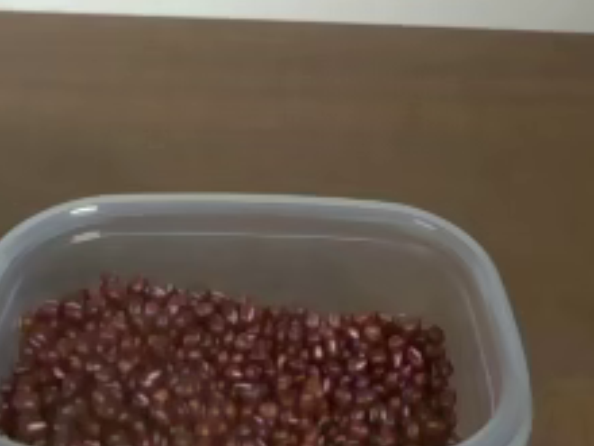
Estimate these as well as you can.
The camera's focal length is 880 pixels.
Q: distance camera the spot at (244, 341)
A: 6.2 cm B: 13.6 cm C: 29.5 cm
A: C
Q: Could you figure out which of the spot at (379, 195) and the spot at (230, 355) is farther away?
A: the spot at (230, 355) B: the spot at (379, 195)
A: B
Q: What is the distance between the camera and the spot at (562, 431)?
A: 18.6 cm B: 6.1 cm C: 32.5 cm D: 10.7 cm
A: C
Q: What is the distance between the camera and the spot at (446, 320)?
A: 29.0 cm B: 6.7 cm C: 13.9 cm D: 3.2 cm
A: A
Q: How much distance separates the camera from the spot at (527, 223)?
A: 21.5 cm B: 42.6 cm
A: B
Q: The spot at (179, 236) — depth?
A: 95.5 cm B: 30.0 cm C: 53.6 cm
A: B
